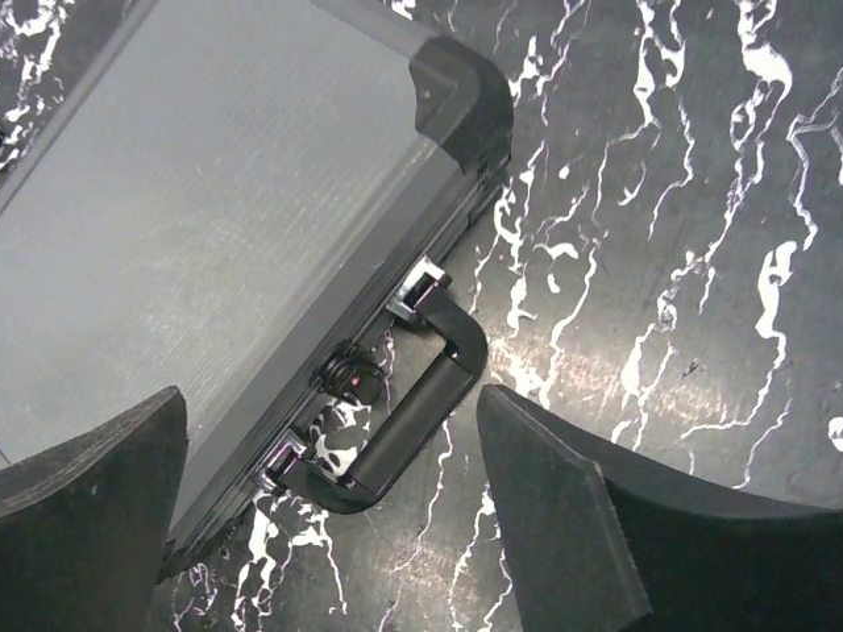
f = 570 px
Measured only along the gripper's pointing direction, how far away from the fingertips is the black latch at (353, 378), in centimeters?
9.6 cm
How much does the wrist need to advance for the fingertips to be even with the case at (256, 177), in centimeters?
15.1 cm
my fingertips and the handle at (349, 494): how far apart, in centimeters?
19.0 cm
How far is the black latch at (353, 378) laterally from where the fingertips are, in centimeters?
1.0 cm to the right
Is the case at (256, 177) on the gripper's line, within 2 cm? Write 1 for yes and 0 for no.
0
